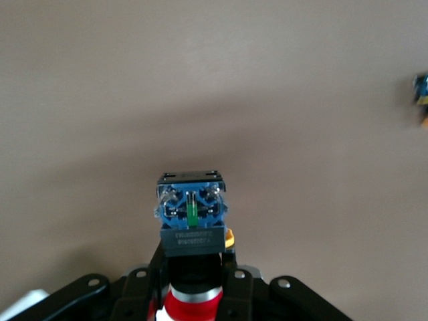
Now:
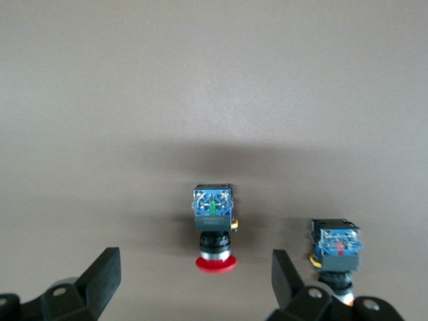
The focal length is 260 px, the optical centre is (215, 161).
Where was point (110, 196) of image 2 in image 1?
[281, 105]
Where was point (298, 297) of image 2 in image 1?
on the gripper
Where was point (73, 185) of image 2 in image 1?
[255, 105]
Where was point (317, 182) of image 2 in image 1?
[414, 53]
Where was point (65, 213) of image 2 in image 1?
[253, 126]
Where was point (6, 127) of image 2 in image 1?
[201, 79]
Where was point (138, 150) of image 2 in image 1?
[295, 68]
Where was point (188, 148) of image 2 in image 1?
[327, 56]
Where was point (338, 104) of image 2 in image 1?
out of view
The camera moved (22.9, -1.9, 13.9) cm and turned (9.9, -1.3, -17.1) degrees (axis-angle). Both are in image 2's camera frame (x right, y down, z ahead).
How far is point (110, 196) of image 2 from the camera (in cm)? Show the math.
In image 1: (281, 105)
Lens distortion: small
Corrected for the turn = (281, 105) rotated by (-9.9, 1.3, 17.1) degrees = (293, 172)
Shift in x = 293 - 110 = 183 px
Pixels from centre = 293 - 215 = 78 px
Depth = (focal length · move right - pixels from centre · move ahead) / shift = (260 · 22.9 - 78 · 13.9) / 183 = (5954 - 1084.2) / 183 = 4869.8 / 183 = 26.6 cm
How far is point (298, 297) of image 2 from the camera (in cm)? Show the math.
In image 1: it moves with the camera, so can't triangulate
Depth ≈ 10.2 cm
